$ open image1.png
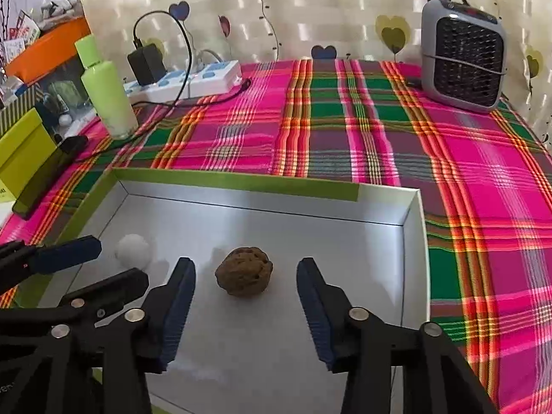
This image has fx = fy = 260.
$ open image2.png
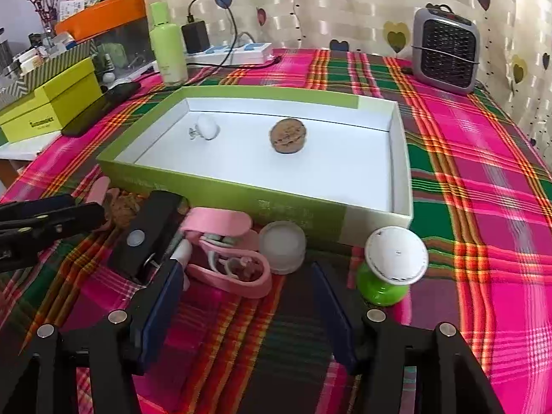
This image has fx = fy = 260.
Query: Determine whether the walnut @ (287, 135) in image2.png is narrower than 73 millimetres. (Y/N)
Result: Y
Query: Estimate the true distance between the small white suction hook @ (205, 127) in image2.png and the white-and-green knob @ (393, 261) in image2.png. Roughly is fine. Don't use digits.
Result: two hundred ten millimetres
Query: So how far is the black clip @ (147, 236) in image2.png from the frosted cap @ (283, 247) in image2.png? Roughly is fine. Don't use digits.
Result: eighty-three millimetres
